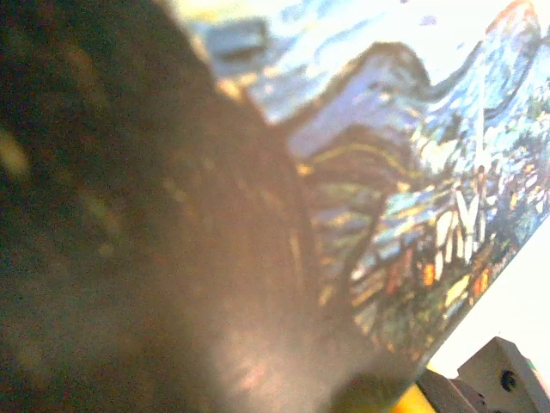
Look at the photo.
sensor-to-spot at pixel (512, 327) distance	53 centimetres.
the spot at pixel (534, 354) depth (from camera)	52 centimetres.
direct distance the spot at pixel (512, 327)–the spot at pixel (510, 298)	5 centimetres.
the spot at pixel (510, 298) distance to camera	52 centimetres.
